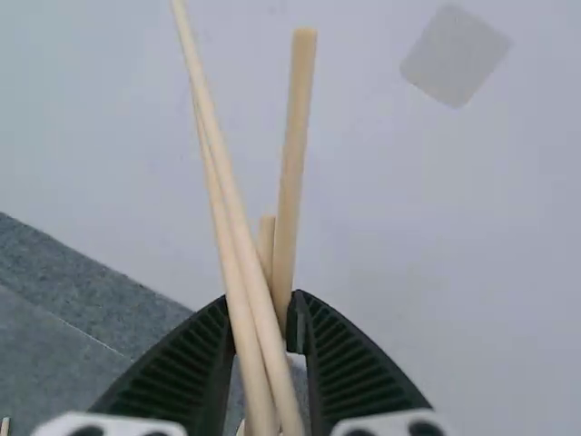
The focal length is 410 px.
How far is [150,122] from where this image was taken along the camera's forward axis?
0.39m

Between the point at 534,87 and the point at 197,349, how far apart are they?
0.31 metres

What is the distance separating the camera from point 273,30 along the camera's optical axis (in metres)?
0.32

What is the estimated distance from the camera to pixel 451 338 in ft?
1.39

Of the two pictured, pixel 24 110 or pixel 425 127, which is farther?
pixel 24 110

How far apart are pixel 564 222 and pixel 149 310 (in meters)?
0.42

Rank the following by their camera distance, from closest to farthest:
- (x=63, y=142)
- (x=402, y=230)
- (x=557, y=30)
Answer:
(x=557, y=30)
(x=402, y=230)
(x=63, y=142)

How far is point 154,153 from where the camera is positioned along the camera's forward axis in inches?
15.92

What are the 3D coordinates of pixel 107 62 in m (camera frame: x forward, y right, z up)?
(0.371, -0.174, 0.141)

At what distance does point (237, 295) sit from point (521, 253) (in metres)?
0.33

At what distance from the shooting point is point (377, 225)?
1.253 feet

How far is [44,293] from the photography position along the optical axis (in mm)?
424

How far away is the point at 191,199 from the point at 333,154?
0.16 m

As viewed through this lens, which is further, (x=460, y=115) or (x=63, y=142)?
(x=63, y=142)

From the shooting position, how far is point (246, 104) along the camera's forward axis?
357mm

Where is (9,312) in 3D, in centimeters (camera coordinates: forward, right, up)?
(39.4, -28.0, -9.0)

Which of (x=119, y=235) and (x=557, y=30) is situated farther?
(x=119, y=235)

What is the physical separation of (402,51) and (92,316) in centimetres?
38.8

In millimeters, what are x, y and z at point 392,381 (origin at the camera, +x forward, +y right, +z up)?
(87, 20, -35)

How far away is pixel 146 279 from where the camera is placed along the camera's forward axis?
49.1cm

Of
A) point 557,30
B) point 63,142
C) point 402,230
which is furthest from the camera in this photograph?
point 63,142

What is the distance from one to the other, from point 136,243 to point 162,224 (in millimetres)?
49

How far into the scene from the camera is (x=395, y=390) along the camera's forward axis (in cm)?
8.4
